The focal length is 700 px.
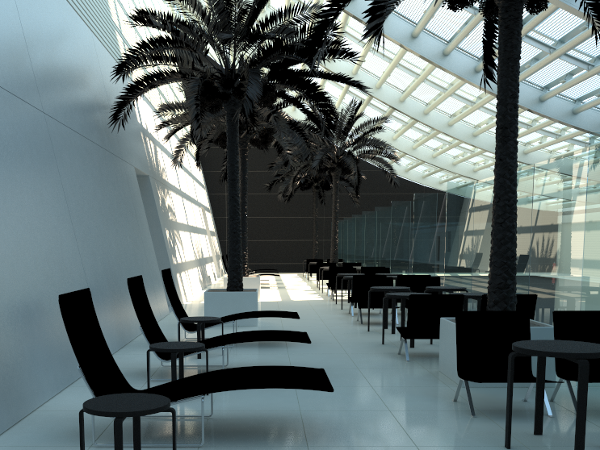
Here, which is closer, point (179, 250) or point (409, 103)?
point (179, 250)

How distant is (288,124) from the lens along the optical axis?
19166 millimetres

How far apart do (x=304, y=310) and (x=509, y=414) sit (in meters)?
11.3

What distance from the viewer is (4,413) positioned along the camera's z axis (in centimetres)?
551

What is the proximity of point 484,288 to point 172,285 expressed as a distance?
5.42 m

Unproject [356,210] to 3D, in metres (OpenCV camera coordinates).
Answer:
(3.01, -0.70, 38.53)

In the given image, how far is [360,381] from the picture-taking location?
25.4 feet

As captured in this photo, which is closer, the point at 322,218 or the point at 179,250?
the point at 179,250

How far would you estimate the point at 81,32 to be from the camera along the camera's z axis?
1313 cm

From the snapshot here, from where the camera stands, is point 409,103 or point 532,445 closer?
point 532,445

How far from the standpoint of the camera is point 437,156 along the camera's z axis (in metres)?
31.6

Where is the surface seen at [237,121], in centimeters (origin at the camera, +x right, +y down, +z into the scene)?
(-120, -193, 1370)

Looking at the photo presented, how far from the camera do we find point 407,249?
18.9 m

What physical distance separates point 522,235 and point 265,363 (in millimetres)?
4244

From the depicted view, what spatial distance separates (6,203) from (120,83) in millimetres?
10034

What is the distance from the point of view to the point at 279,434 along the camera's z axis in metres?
5.48

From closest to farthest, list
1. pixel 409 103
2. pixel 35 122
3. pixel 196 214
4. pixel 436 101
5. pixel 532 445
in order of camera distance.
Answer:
pixel 532 445
pixel 35 122
pixel 436 101
pixel 409 103
pixel 196 214

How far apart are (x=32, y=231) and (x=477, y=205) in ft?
27.0

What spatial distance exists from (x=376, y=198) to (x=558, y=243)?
29224mm

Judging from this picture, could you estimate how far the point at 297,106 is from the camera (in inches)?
581

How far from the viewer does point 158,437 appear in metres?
5.33

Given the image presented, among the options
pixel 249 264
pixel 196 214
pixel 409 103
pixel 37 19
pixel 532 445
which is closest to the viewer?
pixel 532 445

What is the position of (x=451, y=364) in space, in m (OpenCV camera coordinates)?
(1.70, 1.56, 7.89)
